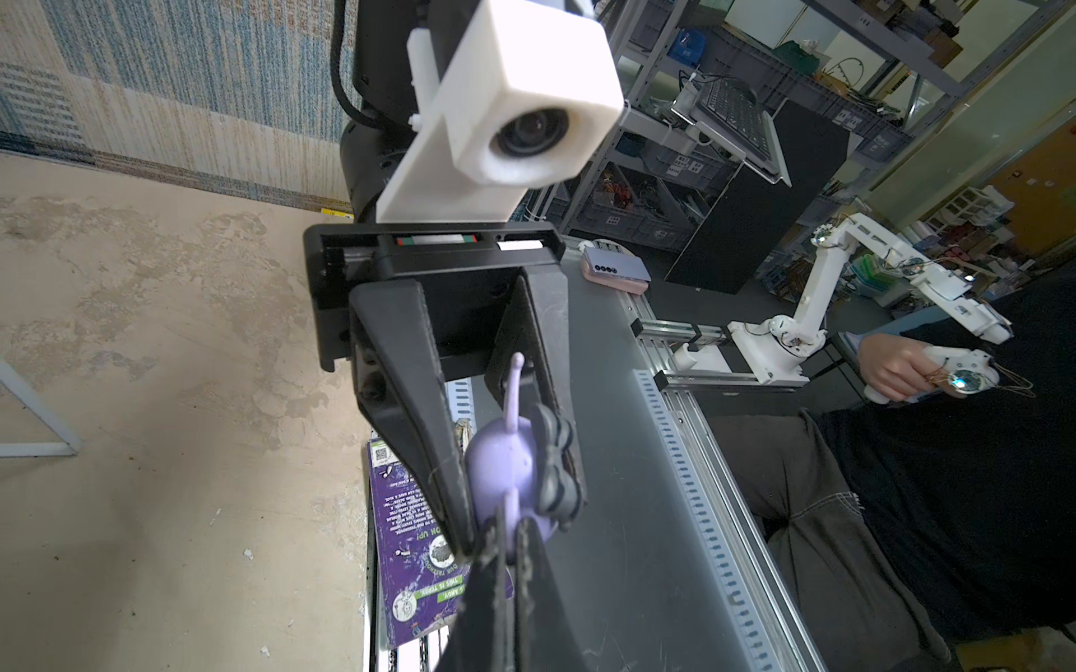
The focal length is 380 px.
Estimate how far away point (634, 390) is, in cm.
70.0
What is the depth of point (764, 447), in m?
0.799
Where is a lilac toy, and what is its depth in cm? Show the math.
Location: (499, 458)
Endpoints: (465, 465), (535, 451)
Size in the image = √((535 - 465)² + (465 - 451)²) = 71 px
True size ≈ 2.1 cm
Distance from the camera = focal length × true size / size in the image = 380 × 2.1 / 71 = 11.2 cm
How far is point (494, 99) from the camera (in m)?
0.071
